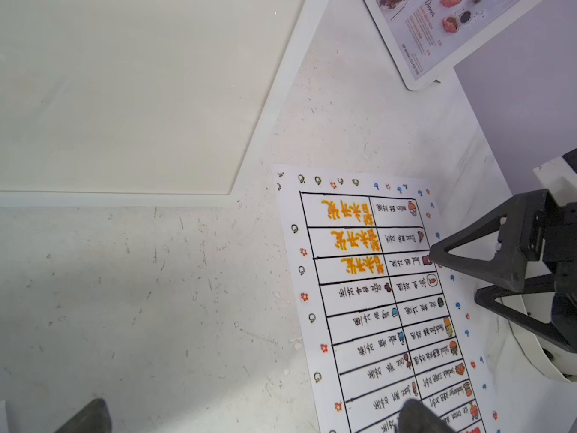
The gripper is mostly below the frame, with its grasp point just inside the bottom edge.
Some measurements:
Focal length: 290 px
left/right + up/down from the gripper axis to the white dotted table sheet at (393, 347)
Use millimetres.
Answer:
111 millimetres to the right and 86 millimetres down
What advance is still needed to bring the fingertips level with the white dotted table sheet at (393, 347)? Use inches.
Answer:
Approximately 4.6 inches
